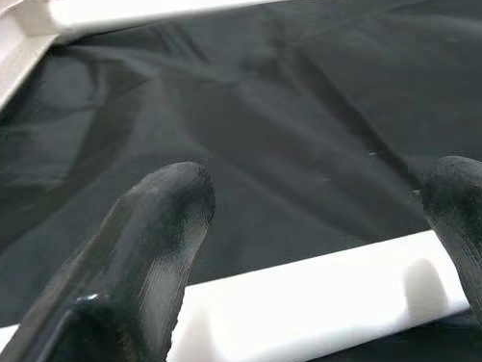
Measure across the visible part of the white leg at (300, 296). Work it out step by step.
Actual span: about 3.0 cm
Edge pixels: (293, 262), (315, 358)
Apparent span = sqrt((315 - 293)^2 + (358 - 262)^2) = 98 px
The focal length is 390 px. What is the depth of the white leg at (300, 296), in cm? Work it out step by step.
Depth = focal length * actual span / apparent span = 390 * 3.0 / 98 = 11.9 cm
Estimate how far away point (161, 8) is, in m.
0.510
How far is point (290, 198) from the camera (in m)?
0.207
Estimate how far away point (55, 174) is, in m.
0.245
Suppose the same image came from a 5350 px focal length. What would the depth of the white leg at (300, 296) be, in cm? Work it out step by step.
Depth = focal length * actual span / apparent span = 5350 * 3.0 / 98 = 163.8 cm
